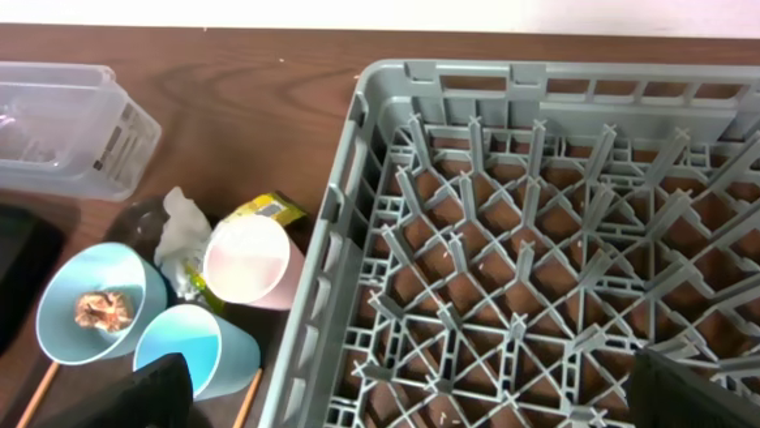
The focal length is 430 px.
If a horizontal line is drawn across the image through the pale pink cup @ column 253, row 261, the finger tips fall below it.
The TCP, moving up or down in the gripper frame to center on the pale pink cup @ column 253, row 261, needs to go 10 centimeters down.
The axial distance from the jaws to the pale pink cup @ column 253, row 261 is 24 centimeters.
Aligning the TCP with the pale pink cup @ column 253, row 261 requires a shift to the left.
